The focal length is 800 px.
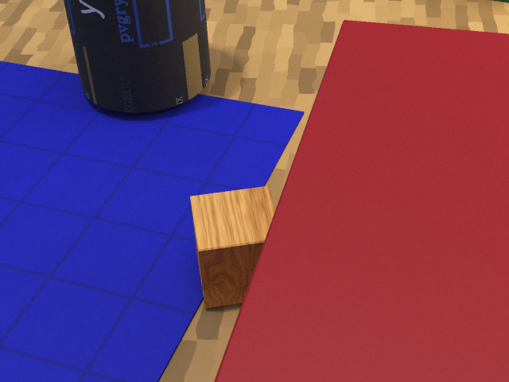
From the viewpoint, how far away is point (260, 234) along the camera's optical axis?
12.58 inches

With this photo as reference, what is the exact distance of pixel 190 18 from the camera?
42.2cm

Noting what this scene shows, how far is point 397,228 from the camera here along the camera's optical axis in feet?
0.749

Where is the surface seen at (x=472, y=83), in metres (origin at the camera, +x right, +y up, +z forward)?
(0.077, 0.038, 0.284)

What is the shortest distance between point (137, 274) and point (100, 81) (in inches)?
5.09

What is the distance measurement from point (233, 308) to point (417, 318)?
145mm

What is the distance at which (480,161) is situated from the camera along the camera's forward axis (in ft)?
0.821

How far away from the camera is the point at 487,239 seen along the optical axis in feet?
0.731

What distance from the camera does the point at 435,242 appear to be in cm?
22.3

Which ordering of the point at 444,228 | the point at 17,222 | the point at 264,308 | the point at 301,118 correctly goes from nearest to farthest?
the point at 264,308 → the point at 444,228 → the point at 17,222 → the point at 301,118

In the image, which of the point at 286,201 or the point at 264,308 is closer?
the point at 264,308

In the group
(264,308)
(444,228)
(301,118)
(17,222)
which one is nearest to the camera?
(264,308)

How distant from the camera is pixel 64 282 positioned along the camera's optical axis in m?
0.351

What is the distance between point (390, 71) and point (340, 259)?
0.326ft

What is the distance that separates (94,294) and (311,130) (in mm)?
134

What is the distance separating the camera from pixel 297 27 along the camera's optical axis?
0.521 m

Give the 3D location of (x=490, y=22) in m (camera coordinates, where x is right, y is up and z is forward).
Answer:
(0.152, 0.108, 0.516)

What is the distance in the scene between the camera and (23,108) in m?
0.458

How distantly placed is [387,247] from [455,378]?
46 millimetres

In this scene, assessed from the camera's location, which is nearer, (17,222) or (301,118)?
(17,222)

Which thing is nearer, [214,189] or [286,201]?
[286,201]

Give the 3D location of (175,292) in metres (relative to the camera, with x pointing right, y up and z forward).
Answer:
(-0.034, -0.043, 0.344)

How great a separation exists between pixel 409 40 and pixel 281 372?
0.539ft
